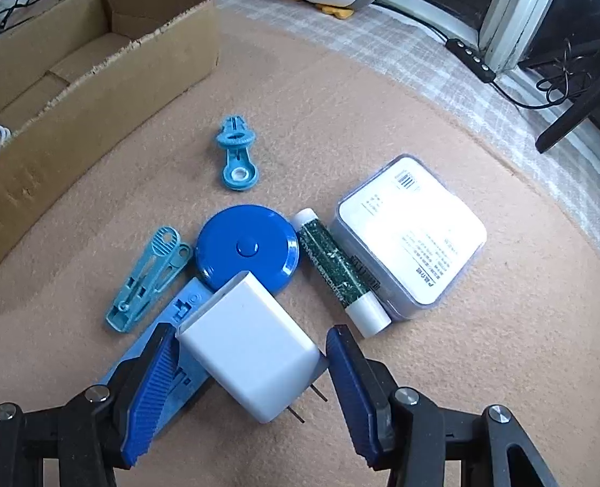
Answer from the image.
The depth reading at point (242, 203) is 18.0 centimeters.
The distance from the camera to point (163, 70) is 17.4 centimeters.
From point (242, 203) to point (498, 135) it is 23.7 centimeters.
